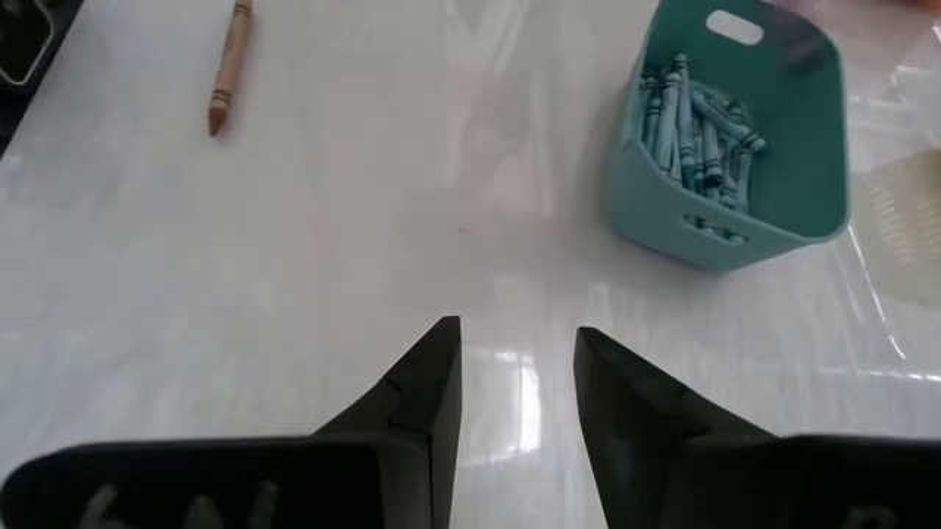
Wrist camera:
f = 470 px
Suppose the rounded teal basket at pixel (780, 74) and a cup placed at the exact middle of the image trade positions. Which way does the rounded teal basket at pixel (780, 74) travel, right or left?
left
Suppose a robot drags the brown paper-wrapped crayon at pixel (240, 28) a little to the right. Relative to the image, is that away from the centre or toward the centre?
toward the centre
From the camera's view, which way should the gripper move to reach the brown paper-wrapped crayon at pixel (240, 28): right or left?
left
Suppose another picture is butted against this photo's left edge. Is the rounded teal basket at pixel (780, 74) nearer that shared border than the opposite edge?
no
